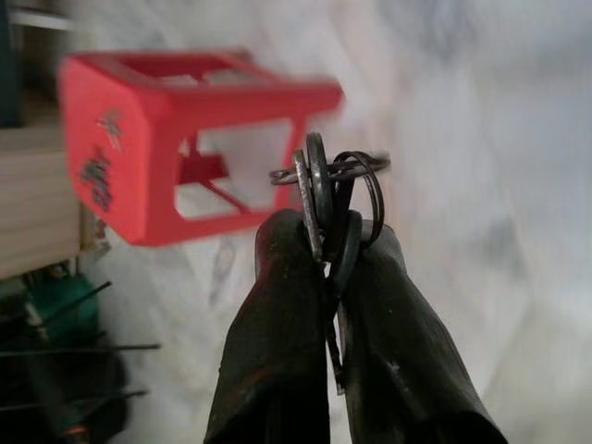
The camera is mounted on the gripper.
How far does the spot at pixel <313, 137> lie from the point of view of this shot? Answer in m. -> 0.085
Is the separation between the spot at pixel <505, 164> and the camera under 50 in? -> Yep
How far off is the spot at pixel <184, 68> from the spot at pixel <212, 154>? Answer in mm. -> 292
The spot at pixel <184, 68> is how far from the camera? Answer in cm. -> 79.7
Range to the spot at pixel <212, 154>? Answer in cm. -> 105.5
